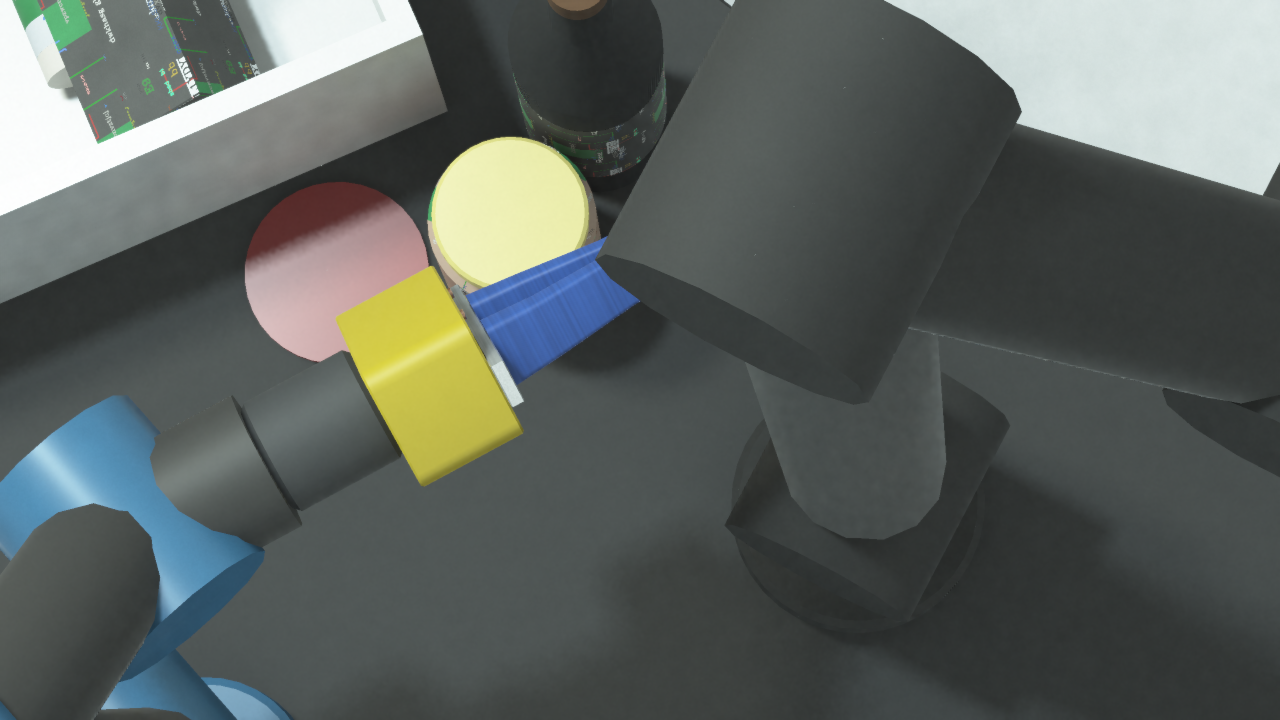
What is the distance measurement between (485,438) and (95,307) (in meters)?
0.490

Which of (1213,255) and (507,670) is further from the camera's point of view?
(507,670)

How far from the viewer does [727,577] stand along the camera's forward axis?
1.888m

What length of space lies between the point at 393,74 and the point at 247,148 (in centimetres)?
8.6

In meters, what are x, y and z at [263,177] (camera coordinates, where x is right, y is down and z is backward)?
(-0.201, -0.097, -1.899)

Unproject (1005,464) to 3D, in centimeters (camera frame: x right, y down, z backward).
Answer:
(19.4, 5.6, -189.5)

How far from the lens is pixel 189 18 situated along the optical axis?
1.838m

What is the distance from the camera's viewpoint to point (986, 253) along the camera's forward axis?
3.856 feet

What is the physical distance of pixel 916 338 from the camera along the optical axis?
131.3 cm

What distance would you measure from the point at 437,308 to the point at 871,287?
1.337ft

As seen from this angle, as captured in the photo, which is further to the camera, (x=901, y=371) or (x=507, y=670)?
(x=507, y=670)

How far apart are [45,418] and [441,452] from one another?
484mm

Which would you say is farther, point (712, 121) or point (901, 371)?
point (901, 371)

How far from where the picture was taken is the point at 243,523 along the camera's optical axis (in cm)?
149.9

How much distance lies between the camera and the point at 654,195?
1142mm

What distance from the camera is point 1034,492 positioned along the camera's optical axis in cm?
189.2

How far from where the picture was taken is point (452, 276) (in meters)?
1.802

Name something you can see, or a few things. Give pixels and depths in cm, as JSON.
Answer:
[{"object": "jar", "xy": [508, 211], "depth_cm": 178.8}]
